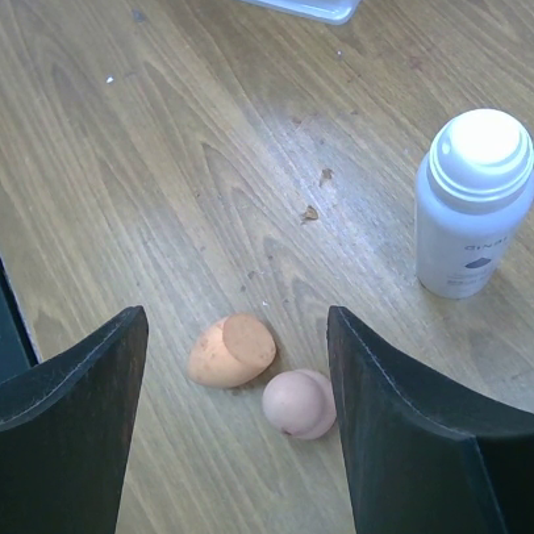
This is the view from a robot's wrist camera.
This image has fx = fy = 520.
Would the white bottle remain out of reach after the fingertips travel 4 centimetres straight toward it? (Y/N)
Y
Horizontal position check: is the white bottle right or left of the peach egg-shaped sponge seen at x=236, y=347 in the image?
right
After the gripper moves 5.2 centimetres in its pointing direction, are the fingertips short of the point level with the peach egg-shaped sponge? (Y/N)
Y
